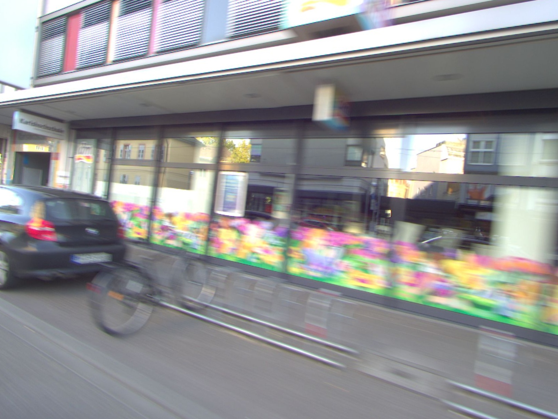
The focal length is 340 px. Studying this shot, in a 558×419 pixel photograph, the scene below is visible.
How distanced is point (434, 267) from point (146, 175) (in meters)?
10.1

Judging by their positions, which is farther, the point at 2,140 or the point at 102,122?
the point at 2,140

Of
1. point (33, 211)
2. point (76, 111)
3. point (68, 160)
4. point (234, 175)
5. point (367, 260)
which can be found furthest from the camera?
point (68, 160)

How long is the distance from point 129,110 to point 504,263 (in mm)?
8685

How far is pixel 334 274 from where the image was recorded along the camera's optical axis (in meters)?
6.35

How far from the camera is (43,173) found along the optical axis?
14.5 meters

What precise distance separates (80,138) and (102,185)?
1986 millimetres

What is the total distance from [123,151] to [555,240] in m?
11.4

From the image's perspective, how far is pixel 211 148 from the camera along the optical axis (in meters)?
8.31

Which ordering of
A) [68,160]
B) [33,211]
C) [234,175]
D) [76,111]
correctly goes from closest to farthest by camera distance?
[33,211] → [234,175] → [76,111] → [68,160]

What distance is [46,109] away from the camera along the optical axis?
32.7 ft

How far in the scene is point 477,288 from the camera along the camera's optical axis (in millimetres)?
5129

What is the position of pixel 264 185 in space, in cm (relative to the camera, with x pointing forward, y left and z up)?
(1838, 77, 123)

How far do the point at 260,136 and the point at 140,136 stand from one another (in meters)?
4.08

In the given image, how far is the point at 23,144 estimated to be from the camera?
13.2 m

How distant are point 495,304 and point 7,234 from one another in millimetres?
6901

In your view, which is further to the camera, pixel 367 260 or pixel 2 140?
pixel 2 140

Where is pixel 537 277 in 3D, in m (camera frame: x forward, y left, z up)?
(4.83, -3.70, -0.93)

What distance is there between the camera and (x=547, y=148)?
192 inches

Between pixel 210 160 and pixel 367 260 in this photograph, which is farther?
pixel 210 160

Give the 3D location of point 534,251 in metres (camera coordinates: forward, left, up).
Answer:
(4.87, -3.68, -0.58)

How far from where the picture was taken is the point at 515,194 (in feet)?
16.5

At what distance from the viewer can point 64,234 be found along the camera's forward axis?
15.7 ft
